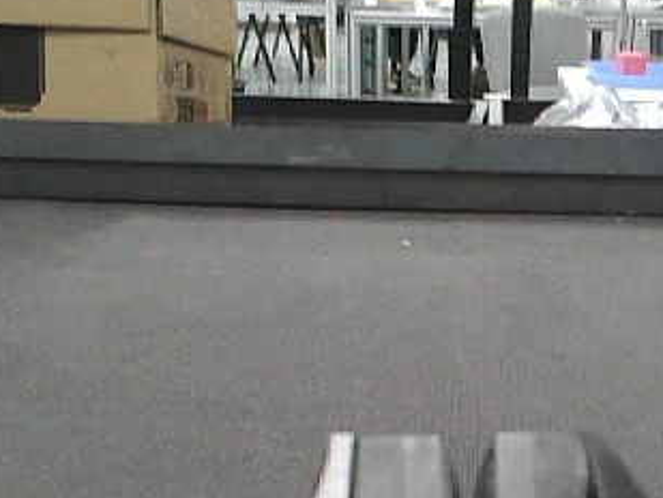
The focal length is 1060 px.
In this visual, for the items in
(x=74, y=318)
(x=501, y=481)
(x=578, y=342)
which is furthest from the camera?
(x=74, y=318)

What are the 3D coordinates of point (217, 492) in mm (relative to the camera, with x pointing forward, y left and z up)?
(504, 51, -112)

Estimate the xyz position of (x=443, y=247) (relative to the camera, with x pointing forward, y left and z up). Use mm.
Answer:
(868, -91, 1)

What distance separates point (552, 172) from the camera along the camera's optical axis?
3.129 feet

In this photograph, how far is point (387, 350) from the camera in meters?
0.663

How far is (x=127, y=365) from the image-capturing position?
25.72 inches

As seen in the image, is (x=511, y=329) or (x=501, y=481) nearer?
(x=501, y=481)

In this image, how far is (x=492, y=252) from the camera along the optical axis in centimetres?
85.9

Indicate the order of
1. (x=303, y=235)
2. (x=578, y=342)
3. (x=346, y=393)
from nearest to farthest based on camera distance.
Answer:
(x=346, y=393) → (x=578, y=342) → (x=303, y=235)

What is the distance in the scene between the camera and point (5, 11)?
1025mm

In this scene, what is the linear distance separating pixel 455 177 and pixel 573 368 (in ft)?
1.220

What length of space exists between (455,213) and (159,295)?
0.310m

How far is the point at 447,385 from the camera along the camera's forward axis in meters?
0.611

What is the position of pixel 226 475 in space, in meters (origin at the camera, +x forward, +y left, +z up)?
(0.519, 0.049, -0.108)

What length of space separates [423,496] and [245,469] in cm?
43.6

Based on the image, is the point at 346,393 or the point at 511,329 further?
the point at 511,329

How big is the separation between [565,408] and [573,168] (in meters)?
0.415

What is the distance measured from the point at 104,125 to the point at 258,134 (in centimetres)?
13.9

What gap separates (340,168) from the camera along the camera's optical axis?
98.7cm

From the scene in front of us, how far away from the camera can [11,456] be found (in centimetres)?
54.7

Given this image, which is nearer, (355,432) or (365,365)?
(355,432)

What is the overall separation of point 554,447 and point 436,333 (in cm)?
58.3

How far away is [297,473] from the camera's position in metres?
0.519
